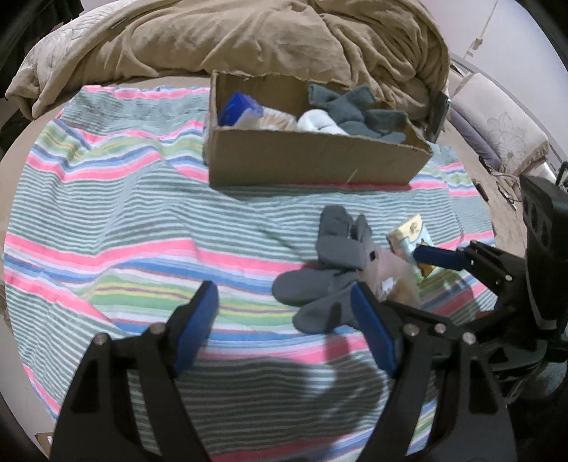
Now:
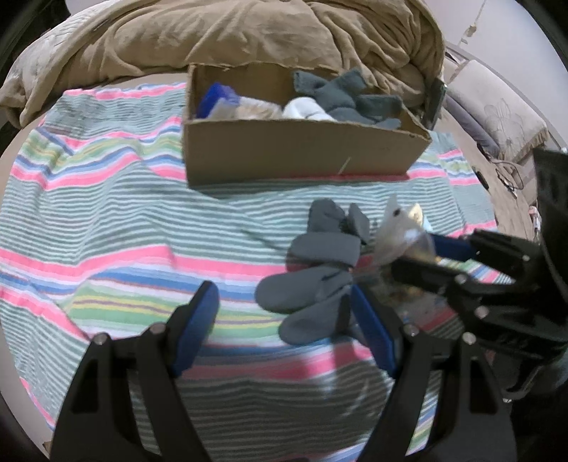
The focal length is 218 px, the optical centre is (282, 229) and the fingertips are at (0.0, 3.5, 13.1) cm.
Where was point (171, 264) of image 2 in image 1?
[196, 257]
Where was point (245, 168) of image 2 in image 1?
[264, 173]
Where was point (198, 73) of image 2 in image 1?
[220, 81]
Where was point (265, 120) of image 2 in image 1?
[285, 131]
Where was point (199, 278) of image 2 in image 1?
[221, 271]
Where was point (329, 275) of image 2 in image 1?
[340, 272]
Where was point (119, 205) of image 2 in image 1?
[144, 200]
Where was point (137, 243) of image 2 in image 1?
[163, 236]
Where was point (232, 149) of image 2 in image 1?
[255, 155]
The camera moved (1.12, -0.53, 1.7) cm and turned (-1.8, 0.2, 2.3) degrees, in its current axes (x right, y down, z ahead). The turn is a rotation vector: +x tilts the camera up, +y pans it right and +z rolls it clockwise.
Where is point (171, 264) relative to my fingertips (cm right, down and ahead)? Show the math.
Same point in image 1: (196, 257)
Lens distortion: too large to triangulate
Depth by eye ≈ 12.2 cm
Right of the camera ≈ -6.9 cm
Down from the camera ≈ 2.2 cm
Offset = (right, down, depth) - fingertips = (-6.9, 2.2, 12.2) - (0.0, 3.5, 13.1) = (-6.9, -1.3, -0.9) cm
Between the fingers? no
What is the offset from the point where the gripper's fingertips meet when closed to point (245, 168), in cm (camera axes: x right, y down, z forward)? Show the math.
Same point in image 1: (264, 173)
Lens distortion: small
With the camera's turn undone = (264, 173) rotated by (1.8, -0.2, -2.3) degrees = (261, 166)
Parallax in x = 261 - 245 = 16 px
Pixels from centre = 261 - 282 = -21 px
Depth = (focal length * move right - pixels from centre * move ahead) / parallax = (218 * 1.12 - (-21) * 1.7) / 16 = (244.16 - (-35.7)) / 16 = 279.86 / 16 = 17.5 cm
Right of the camera ≈ -3.1 cm
Down from the camera ≈ -5.1 cm
Offset = (right, down, depth) - fingertips = (-3.1, -5.1, 17.5) - (0.0, 3.5, 13.1) = (-3.1, -8.6, 4.4) cm
Between the fingers? no
